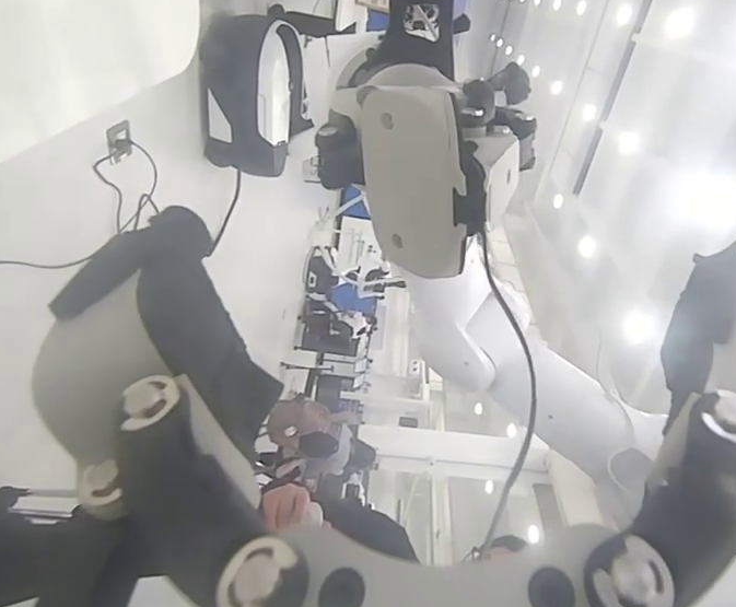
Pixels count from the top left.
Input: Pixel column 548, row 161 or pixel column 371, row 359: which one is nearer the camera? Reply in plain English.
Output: Pixel column 371, row 359 is nearer the lens.
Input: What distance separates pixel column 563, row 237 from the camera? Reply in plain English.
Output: The camera is 6.14 m from pixel column 563, row 237.
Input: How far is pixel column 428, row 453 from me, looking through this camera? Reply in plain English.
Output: Around 5.73 m.
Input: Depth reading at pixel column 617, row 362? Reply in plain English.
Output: Approximately 5.26 m.
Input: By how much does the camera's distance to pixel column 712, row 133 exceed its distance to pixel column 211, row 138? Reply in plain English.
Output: Looks like 1.93 m.
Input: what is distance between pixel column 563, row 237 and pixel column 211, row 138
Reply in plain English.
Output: Around 5.12 m.
